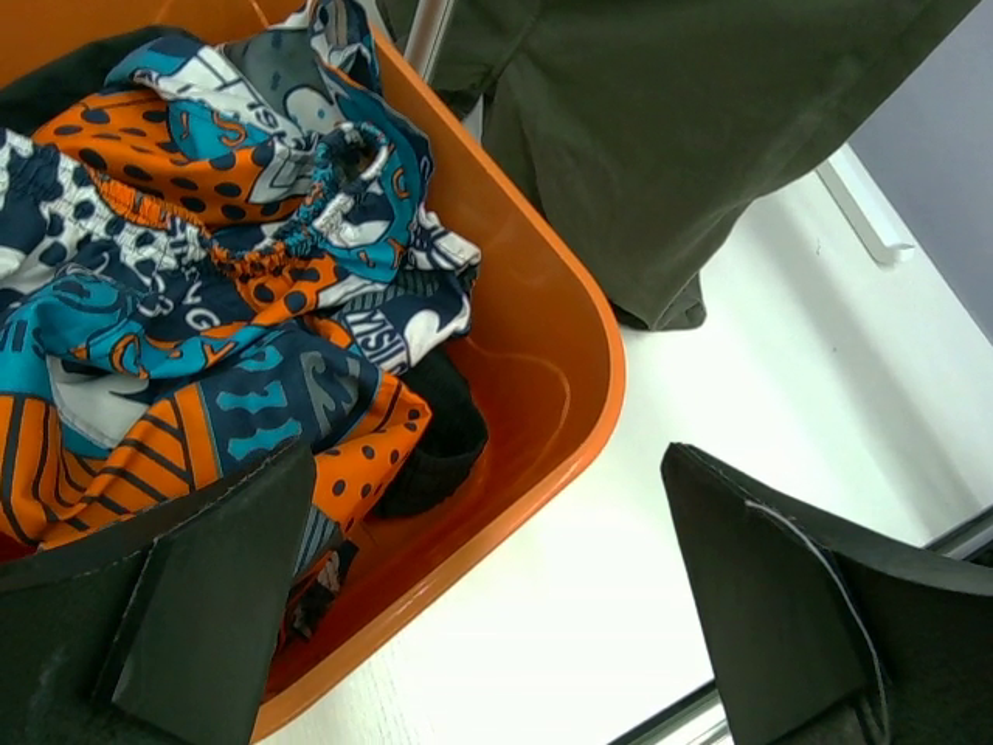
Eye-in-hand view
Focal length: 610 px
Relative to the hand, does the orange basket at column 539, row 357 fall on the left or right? Right
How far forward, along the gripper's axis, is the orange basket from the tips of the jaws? 14.5 centimetres
